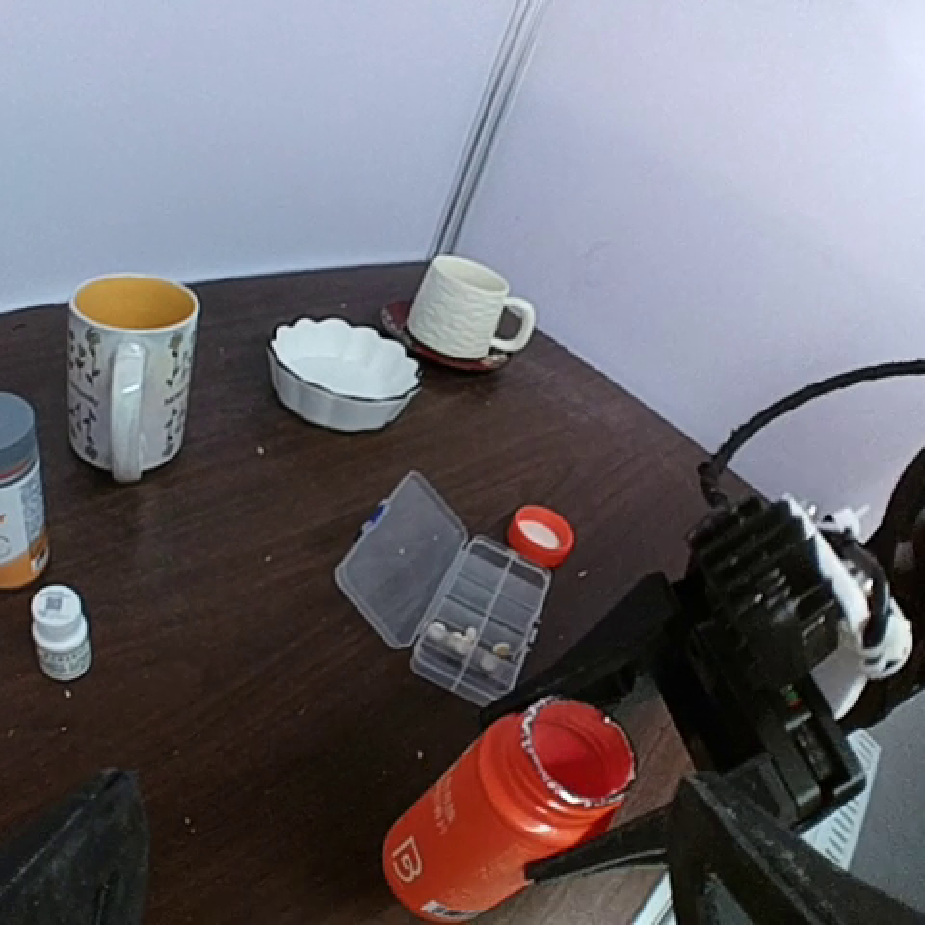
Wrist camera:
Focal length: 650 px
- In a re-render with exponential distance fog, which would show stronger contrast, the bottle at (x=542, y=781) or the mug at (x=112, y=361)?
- the bottle
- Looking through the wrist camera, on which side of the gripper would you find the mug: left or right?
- left
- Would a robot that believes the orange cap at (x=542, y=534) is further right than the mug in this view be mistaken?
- no
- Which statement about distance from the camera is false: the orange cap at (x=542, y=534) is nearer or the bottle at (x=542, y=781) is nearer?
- the orange cap is nearer
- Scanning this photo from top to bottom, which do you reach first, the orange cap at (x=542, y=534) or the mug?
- the mug
